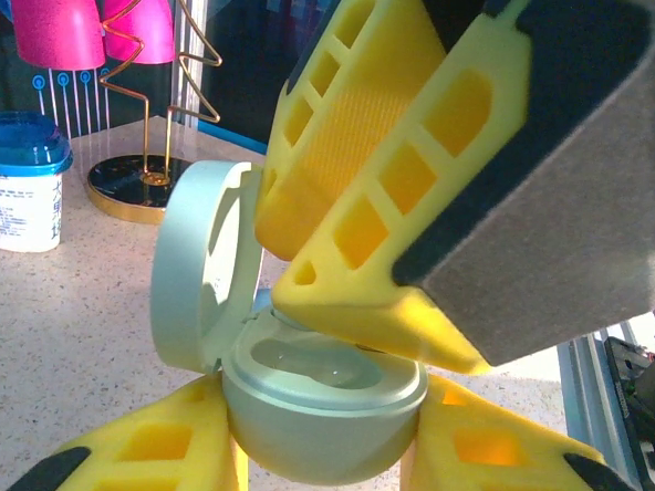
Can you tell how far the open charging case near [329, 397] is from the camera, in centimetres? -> 7 centimetres
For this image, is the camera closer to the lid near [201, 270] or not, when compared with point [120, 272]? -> Yes
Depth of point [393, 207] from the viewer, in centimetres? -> 6 centimetres
